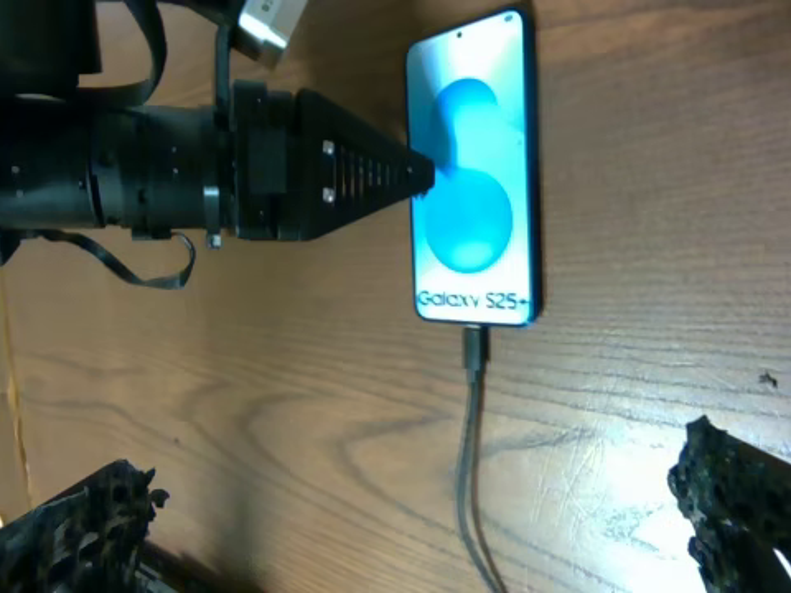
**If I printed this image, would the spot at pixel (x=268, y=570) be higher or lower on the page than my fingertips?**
lower

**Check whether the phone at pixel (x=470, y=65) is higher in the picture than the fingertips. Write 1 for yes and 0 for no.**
1

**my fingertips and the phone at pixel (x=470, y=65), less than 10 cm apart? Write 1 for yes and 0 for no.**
0

